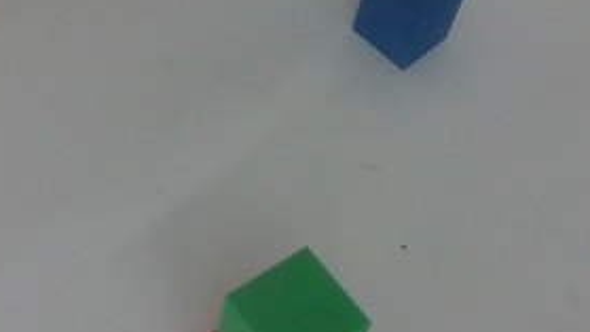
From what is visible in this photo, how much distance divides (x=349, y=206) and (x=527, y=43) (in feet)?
0.70

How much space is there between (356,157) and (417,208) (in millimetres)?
56

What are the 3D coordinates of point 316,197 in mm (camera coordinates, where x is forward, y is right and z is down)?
(623, 14, 21)

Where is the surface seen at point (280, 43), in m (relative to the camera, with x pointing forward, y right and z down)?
(0.707, -0.011, -0.090)

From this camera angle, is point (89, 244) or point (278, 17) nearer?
point (89, 244)

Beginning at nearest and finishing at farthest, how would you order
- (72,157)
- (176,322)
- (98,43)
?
(176,322) < (72,157) < (98,43)

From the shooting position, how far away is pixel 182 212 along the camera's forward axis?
23.92 inches

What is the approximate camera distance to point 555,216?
24.73 inches

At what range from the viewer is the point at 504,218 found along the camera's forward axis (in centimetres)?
62.4

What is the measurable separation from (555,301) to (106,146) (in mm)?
303

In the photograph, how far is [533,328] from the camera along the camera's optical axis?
57.4cm

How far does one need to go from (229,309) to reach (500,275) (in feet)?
0.72

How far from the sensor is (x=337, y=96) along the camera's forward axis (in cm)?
68.0

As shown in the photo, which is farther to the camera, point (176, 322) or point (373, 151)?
point (373, 151)

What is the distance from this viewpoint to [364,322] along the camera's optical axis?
1.449 feet

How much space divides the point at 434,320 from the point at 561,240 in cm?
10.7

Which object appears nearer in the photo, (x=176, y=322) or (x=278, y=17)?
(x=176, y=322)

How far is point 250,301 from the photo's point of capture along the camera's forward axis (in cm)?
43.8

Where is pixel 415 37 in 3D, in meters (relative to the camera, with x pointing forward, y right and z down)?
(0.664, 0.083, -0.089)

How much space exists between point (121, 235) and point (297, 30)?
8.65 inches

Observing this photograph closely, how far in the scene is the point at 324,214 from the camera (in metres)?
0.61

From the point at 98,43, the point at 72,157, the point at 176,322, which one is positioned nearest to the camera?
the point at 176,322

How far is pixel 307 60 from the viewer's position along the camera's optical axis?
2.294 ft
